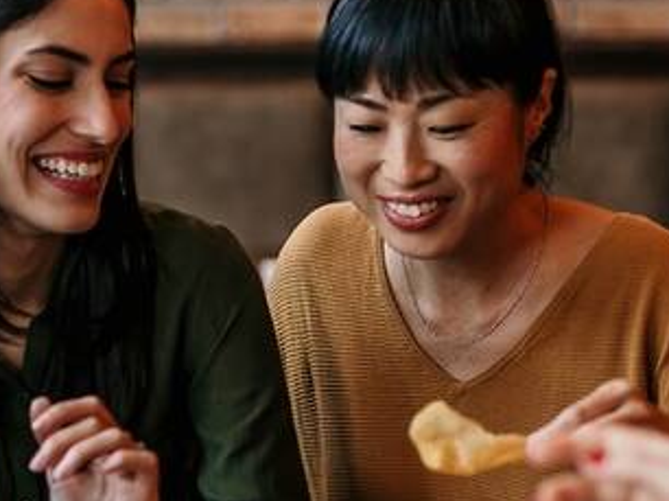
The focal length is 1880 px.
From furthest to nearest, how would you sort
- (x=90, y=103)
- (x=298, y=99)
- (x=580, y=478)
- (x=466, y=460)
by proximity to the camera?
(x=298, y=99)
(x=90, y=103)
(x=466, y=460)
(x=580, y=478)

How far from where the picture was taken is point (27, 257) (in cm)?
224

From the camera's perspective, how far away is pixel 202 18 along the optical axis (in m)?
4.84

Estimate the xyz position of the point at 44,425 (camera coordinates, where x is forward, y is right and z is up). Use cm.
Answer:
(174, -27, -16)

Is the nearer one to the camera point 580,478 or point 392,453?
point 580,478

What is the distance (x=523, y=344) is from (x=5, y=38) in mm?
762

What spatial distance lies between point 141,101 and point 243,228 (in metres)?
0.41

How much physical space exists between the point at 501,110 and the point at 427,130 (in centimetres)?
10

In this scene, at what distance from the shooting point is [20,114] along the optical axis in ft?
6.96

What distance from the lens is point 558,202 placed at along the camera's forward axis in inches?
101

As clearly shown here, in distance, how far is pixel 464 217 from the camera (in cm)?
237

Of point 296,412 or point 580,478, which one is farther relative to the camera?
point 296,412

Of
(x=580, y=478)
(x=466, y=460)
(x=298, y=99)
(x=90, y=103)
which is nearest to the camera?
(x=580, y=478)

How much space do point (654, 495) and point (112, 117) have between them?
99 cm

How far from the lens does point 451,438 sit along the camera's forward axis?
72.3 inches

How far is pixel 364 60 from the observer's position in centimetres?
232

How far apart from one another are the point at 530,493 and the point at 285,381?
359 mm

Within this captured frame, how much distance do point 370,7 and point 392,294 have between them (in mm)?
395

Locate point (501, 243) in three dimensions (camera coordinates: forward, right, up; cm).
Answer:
(245, 22, 1)

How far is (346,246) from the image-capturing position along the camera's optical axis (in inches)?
100

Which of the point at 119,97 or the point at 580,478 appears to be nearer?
the point at 580,478

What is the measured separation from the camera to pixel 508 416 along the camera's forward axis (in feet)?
7.86

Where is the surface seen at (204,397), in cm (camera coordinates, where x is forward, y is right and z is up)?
(221, -15, -17)
